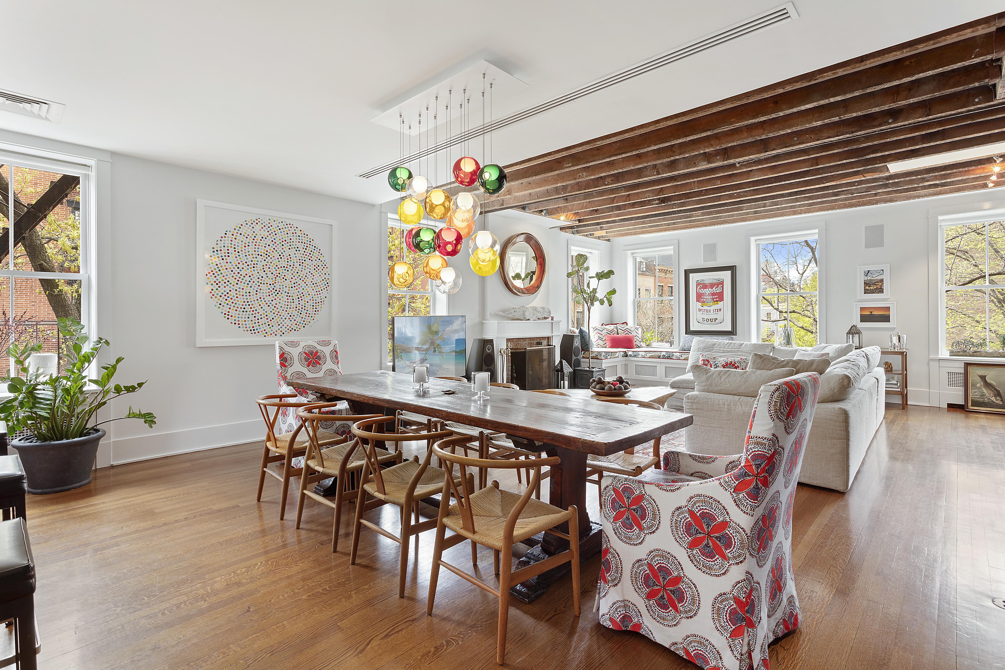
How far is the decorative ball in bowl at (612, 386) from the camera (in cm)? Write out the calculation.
Endpoints: (589, 387), (630, 385)
Physical span ~ 28.8 cm
Span in the image = sqrt((630 - 589)**2 + (387 - 385)**2) = 41 px
Focal length ~ 510 px
Depth = focal length * physical span / span in the image = 510 * 28.8 / 41 = 358.2 cm
